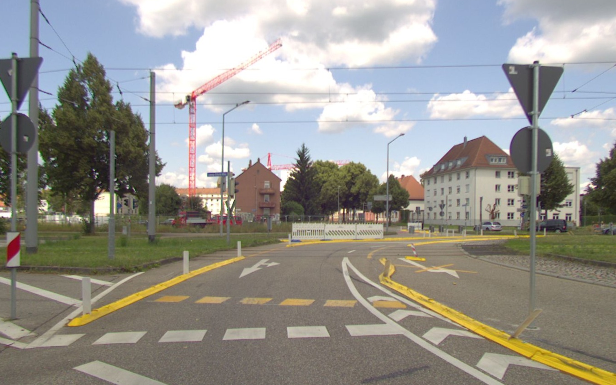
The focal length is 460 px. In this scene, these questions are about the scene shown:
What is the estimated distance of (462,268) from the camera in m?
11.5

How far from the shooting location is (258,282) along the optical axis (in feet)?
31.1

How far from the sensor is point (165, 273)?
1128cm

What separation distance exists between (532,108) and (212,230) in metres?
43.7

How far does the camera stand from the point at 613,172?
172 feet

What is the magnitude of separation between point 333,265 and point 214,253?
23.6 ft

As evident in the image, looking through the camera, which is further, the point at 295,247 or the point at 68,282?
the point at 295,247

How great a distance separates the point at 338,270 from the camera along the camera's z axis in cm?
1152

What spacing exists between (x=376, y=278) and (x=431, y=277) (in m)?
1.24

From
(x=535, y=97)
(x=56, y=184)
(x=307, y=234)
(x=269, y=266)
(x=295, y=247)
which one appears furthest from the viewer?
(x=56, y=184)

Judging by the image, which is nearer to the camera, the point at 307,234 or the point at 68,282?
the point at 68,282

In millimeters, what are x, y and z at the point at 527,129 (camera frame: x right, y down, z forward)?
(2702, -744, 5705)

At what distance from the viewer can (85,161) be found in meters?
37.0

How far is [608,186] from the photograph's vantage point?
174 ft

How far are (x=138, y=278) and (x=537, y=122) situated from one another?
847 centimetres

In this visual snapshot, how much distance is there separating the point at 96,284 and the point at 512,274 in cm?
909

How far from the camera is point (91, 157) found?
37.1 meters

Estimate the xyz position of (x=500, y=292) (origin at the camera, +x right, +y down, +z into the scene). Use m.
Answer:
(3.32, 1.68, 7.84)

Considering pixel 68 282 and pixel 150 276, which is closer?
pixel 68 282

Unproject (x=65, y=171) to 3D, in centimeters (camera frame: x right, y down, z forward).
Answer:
(-2070, -170, 3872)

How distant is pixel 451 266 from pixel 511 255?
15.8 feet

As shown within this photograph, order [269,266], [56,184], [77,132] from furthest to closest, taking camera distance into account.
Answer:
1. [56,184]
2. [77,132]
3. [269,266]

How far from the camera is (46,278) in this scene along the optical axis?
10.2 meters
